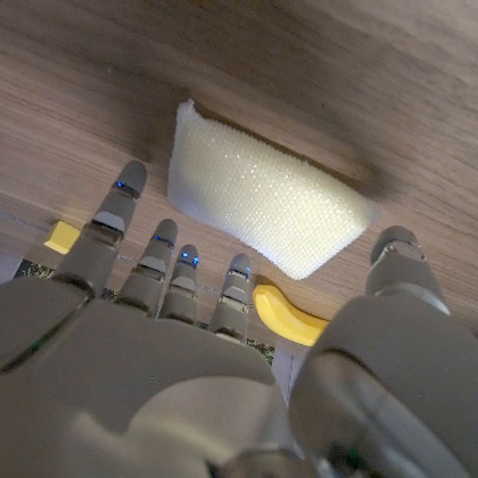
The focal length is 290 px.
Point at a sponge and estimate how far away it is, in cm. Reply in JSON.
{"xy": [266, 199], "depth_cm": 15.2}
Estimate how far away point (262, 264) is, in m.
0.28
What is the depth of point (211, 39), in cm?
10.9
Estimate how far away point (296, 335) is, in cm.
34.9
